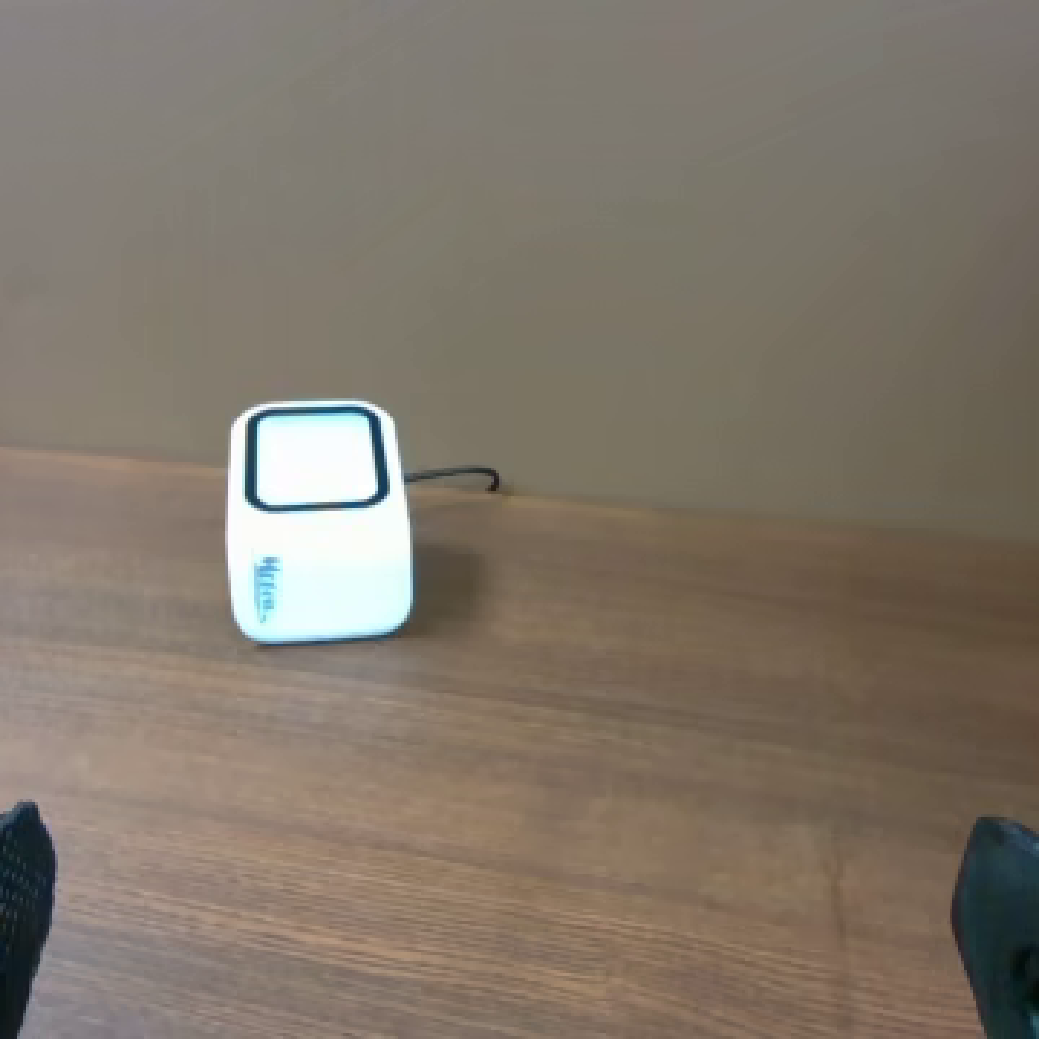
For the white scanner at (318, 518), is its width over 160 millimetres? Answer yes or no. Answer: no
